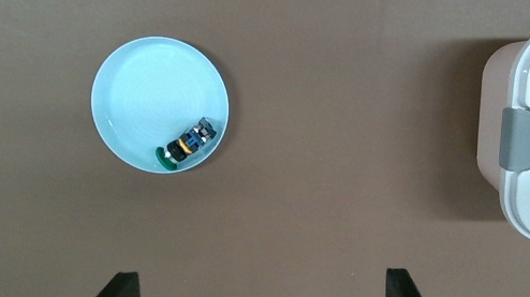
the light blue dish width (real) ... 18.6 cm.
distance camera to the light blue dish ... 56.3 cm.
